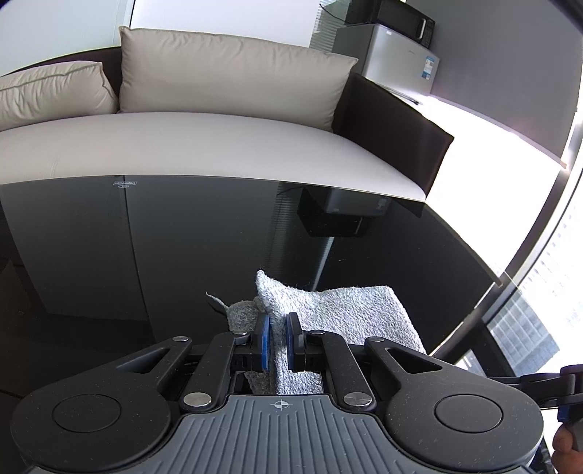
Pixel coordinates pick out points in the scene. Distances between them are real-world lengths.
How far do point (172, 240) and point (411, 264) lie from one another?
0.277 m

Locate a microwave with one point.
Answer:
[401, 18]

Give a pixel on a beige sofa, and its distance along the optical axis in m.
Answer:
(182,146), 0.580 m

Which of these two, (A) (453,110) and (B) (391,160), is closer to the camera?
(B) (391,160)

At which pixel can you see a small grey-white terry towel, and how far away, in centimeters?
(350, 310), 19.3 centimeters

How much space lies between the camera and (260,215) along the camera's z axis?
0.325 metres

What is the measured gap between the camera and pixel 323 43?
4.535ft

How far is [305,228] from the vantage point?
32.0 centimetres

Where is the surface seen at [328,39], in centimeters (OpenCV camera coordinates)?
(32.9, -142.0, 136.2)

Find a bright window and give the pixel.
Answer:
(547, 292)

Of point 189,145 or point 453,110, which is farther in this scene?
point 453,110

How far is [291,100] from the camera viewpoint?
971 millimetres

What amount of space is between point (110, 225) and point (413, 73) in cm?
160.2

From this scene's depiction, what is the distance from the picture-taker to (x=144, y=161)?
0.497 m

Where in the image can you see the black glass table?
[146, 255]

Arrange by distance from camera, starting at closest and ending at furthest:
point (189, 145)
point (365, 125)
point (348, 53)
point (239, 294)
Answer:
point (239, 294)
point (189, 145)
point (365, 125)
point (348, 53)

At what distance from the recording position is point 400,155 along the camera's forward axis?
84.6 centimetres

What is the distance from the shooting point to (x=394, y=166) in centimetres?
88.3

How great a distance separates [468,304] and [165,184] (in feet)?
1.400

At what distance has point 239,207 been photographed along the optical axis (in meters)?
0.330

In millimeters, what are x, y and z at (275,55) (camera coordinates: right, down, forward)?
(-10, -776, 854)

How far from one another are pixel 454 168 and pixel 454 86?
1.577 feet
